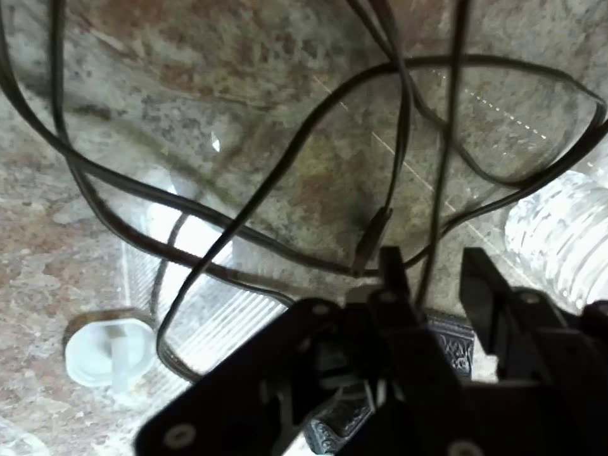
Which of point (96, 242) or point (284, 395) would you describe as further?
point (96, 242)

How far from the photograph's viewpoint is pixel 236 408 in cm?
8.8

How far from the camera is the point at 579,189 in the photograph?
0.779 ft

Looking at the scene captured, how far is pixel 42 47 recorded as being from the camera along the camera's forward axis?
0.478ft

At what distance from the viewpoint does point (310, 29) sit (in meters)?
0.167

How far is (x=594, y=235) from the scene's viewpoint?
21.7 centimetres

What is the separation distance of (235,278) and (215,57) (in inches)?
3.96

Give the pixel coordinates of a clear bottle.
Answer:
[596,228]

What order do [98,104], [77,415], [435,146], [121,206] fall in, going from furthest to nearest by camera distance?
[77,415]
[435,146]
[121,206]
[98,104]

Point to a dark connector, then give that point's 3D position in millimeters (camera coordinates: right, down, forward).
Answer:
(373, 232), at (35, 2, 229)

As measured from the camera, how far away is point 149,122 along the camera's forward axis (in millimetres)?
168

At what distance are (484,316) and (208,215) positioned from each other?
115 millimetres

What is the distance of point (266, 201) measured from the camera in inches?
7.97

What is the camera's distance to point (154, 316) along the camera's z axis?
217mm

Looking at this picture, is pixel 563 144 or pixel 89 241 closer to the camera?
pixel 89 241

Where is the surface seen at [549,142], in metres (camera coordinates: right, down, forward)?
(0.132, -0.046, 0.239)

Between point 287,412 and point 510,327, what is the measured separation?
63mm

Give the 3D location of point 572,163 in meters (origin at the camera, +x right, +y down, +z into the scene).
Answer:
(0.147, -0.036, 0.243)

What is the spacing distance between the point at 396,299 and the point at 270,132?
9.1 centimetres
